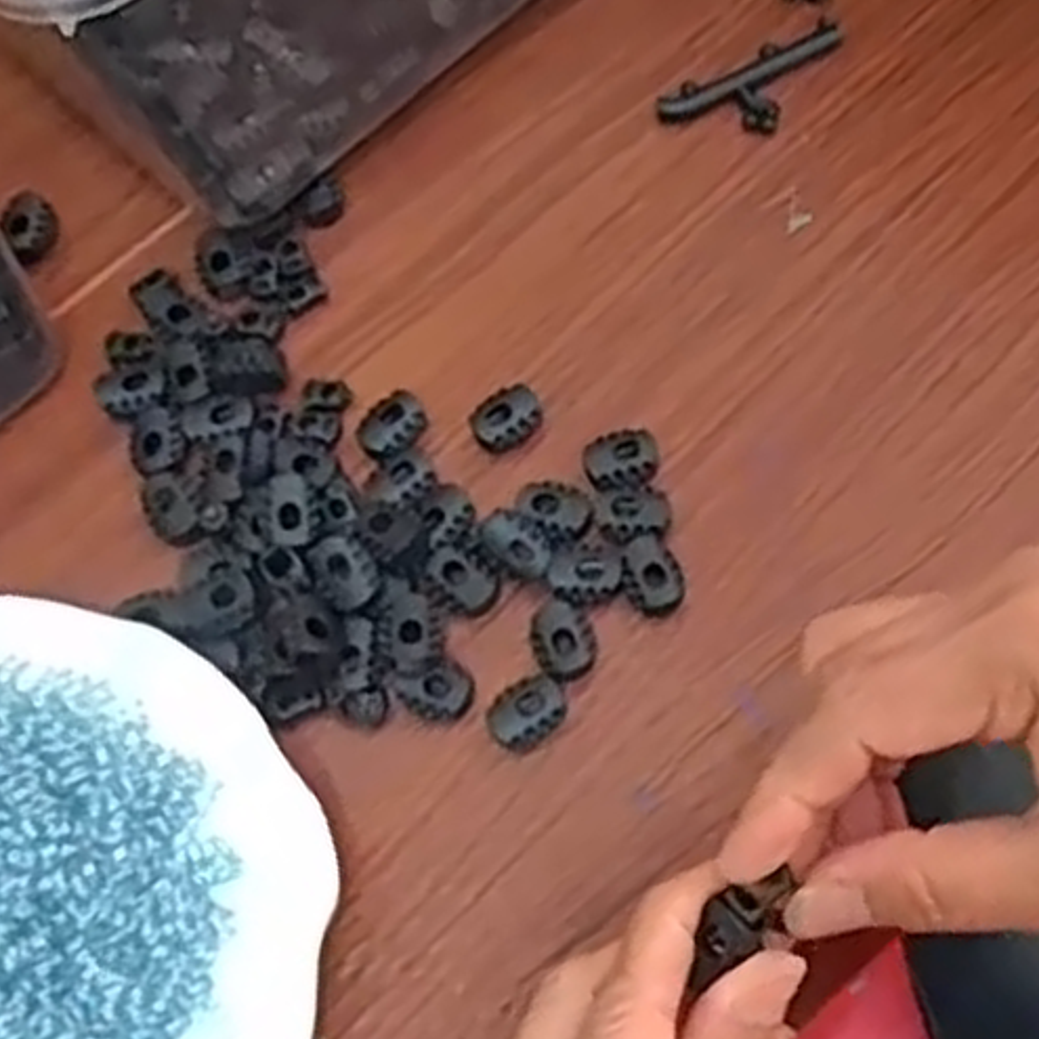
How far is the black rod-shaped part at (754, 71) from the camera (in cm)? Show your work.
Edge pixels: (661, 123), (845, 34)
Physical size ≈ 7.0 cm
Apparent size = sqrt((845 - 661)^2 + (123 - 34)^2) = 204 px
Focal length ≈ 1430 px
Distance = focal length * physical size / apparent size = 1430 * 7.0 / 204 = 49.1 cm
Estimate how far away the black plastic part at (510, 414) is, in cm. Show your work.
Edge pixels: (476, 443), (537, 396)
Physical size ≈ 2.4 cm
Apparent size = sqrt((537 - 476)^2 + (443 - 396)^2) = 77 px
Distance = focal length * physical size / apparent size = 1430 * 2.4 / 77 = 44.6 cm
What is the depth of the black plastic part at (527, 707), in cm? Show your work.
Edge pixels: (492, 739), (563, 684)
Physical size ≈ 2.5 cm
Apparent size = sqrt((563 - 492)^2 + (739 - 684)^2) = 90 px
Distance = focal length * physical size / apparent size = 1430 * 2.5 / 90 = 39.7 cm
